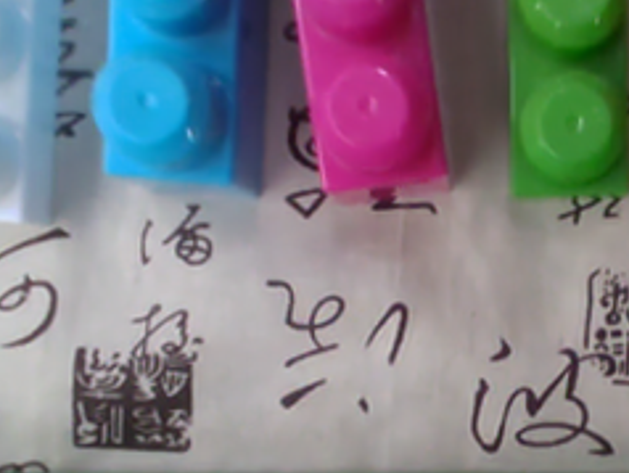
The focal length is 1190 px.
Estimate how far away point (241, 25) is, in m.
0.291
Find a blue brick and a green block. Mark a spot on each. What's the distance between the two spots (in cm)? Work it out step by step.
Blue brick: at (181, 80), depth ≈ 26.7 cm
Green block: at (545, 35), depth ≈ 28.9 cm
Offset across the image ≈ 8.4 cm
Depth offset = 28.9 - 26.7 = 2.2 cm
Total distance = √(offset across the image² + depth offset²) = √(8.4² + 2.2²) = 8.7 cm
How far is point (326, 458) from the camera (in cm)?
33.0
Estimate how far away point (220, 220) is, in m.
0.325
